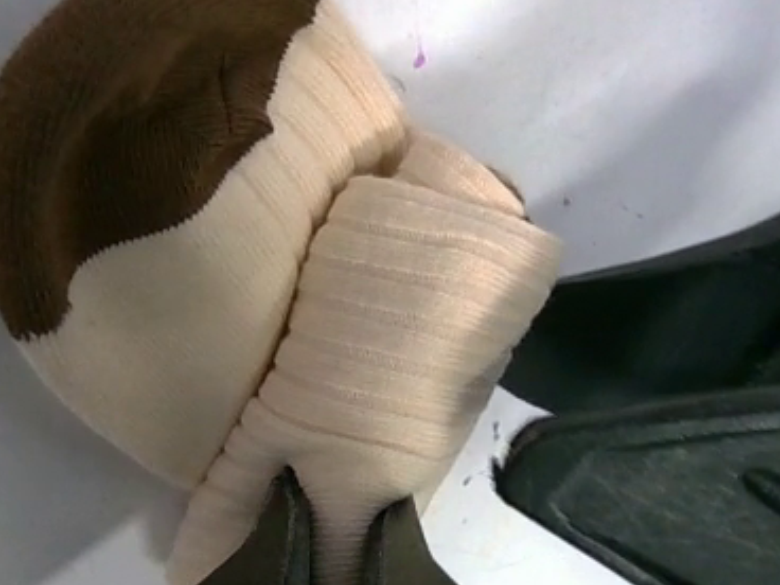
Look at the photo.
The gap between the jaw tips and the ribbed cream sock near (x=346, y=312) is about 36 mm.
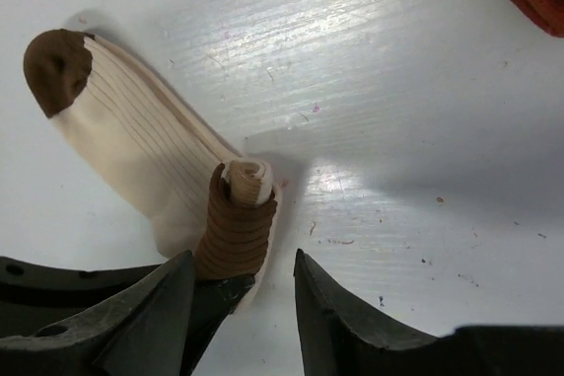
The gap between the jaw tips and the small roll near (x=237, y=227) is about 39 mm.
